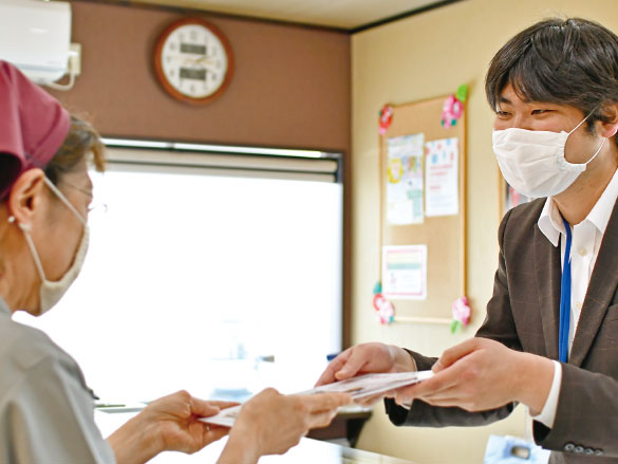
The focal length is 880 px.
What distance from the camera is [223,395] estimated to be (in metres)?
4.20

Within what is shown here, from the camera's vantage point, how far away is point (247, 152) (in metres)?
4.65

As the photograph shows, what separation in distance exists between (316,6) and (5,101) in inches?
139

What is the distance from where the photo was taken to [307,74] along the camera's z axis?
4.75 metres

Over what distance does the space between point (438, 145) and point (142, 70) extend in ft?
4.98

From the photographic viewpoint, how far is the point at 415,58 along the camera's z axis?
14.5ft

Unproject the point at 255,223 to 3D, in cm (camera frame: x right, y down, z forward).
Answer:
(-29, -5, 467)

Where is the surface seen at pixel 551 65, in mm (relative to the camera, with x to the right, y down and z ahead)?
(461, -317, 1653)

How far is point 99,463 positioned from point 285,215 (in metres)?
3.67

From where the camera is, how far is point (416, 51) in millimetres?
4411

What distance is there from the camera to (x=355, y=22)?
4750 mm

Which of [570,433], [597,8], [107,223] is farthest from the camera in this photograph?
[107,223]

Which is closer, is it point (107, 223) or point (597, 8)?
point (597, 8)

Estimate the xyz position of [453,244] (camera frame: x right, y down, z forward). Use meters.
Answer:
(0.69, 0.06, 4.17)

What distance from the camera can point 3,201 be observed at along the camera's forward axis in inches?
45.5

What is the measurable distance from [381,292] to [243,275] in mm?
737

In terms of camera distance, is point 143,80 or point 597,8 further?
point 143,80

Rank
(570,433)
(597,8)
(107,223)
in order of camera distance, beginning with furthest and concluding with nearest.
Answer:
1. (107,223)
2. (597,8)
3. (570,433)

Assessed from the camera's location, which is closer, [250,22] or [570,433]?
[570,433]

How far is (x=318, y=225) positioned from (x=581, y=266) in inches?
122

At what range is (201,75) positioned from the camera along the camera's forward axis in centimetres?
449

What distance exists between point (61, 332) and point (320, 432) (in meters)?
1.43

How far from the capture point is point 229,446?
1353 mm
